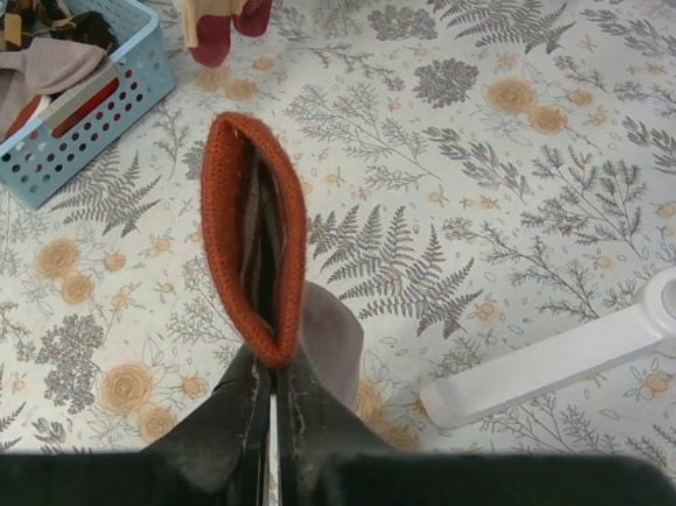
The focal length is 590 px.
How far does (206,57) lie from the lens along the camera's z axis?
18.59 inches

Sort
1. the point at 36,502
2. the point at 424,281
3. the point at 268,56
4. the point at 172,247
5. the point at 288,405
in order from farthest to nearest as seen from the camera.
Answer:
the point at 268,56, the point at 172,247, the point at 424,281, the point at 288,405, the point at 36,502

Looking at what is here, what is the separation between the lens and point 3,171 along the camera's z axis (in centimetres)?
47.5

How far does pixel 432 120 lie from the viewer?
54.3cm

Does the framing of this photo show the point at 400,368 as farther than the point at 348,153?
No

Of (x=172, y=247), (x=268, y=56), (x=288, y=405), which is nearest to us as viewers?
(x=288, y=405)

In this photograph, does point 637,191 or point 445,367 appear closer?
point 445,367

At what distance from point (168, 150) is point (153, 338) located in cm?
19.3

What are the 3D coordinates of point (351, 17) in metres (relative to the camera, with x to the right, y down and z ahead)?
(0.012, -0.243, 0.621)

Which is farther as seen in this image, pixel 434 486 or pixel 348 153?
pixel 348 153

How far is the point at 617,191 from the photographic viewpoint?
488 mm

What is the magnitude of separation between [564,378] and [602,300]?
0.08m

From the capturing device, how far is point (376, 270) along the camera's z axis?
1.542ft

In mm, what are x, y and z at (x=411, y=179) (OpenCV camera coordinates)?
(61, -62, 512)

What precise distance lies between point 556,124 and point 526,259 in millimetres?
137

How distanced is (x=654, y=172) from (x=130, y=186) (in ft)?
1.46

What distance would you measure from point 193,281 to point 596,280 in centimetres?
30.9

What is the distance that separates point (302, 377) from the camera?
11.2cm

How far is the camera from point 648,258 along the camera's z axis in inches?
17.99

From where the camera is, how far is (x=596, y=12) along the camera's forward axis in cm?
59.1

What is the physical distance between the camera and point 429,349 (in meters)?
0.43

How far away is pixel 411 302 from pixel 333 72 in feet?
0.84

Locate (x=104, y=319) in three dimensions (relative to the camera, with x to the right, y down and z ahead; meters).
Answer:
(-0.193, 0.055, 0.468)
